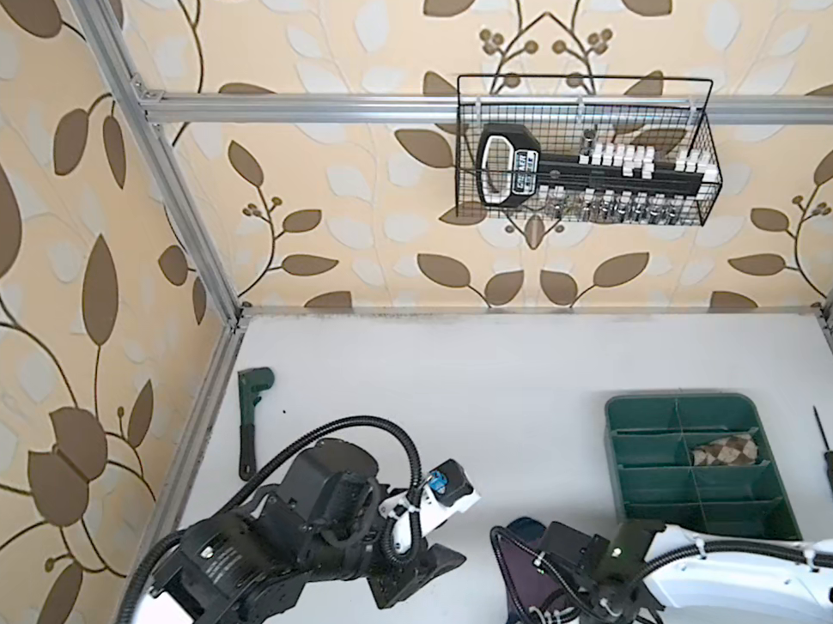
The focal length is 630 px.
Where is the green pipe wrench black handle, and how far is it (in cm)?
(251, 380), 110.1 cm
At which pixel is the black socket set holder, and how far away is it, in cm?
(602, 183), 84.6 cm
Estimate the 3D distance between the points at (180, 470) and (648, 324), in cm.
87.8
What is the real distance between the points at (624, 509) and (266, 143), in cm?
78.2
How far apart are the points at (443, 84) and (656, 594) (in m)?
0.744
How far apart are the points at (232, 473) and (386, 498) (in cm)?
50.6
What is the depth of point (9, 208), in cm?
72.1
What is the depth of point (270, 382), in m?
1.112
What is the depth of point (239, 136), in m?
0.986
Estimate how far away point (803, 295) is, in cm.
123.7
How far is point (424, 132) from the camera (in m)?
0.975
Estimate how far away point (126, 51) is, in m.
0.888
